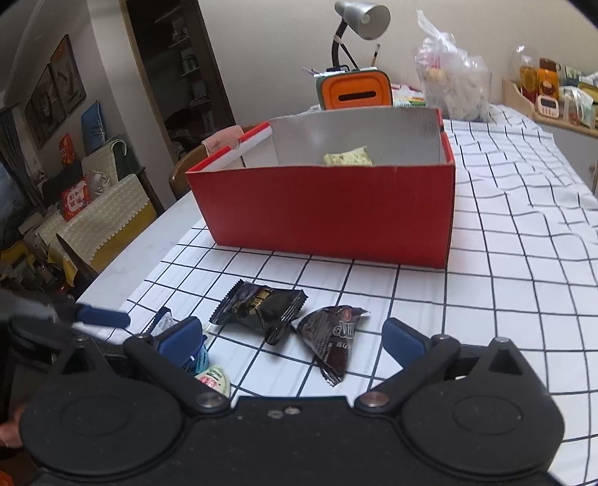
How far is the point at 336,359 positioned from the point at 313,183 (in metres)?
0.141

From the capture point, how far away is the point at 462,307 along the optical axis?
7.90 inches

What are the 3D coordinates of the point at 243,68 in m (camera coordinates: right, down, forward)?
(-0.239, -0.871, 1.086)

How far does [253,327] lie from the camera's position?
0.229m

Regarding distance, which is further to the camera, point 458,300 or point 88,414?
point 458,300

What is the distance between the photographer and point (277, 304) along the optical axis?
220mm

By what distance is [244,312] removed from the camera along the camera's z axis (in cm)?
22.4

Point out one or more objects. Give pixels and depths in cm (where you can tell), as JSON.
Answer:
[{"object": "lamp", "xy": [366, 21], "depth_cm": 57.8}, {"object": "dark brown packet", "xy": [332, 336], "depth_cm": 18.1}, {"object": "clear plastic bag", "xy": [452, 75]}, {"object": "black packet", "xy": [261, 304], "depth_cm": 22.0}, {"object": "red cardboard box", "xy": [325, 209], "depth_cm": 24.6}, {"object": "pale green snack", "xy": [347, 156], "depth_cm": 36.4}]

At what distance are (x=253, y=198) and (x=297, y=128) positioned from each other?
8.46 inches

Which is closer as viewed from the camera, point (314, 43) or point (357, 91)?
point (357, 91)

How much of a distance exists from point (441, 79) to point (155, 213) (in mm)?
1978

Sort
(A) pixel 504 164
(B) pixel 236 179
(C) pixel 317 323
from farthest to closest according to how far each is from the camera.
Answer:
(A) pixel 504 164 > (B) pixel 236 179 > (C) pixel 317 323

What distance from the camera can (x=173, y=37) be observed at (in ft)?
7.408

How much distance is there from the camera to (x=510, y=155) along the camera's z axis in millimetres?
381

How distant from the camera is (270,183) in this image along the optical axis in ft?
0.817

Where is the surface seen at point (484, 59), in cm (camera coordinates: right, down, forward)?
(70.0, -71.5, 64.7)

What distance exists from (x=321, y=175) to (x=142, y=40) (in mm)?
3593

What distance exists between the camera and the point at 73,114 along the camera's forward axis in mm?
1749
